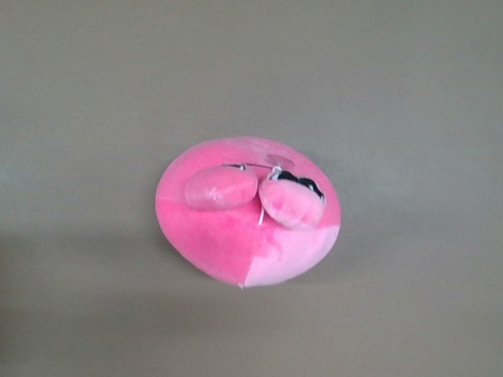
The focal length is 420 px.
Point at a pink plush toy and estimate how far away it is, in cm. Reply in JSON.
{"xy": [248, 209], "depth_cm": 34.6}
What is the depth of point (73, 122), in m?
0.486
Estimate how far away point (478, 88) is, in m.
0.479
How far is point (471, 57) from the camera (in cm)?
47.5
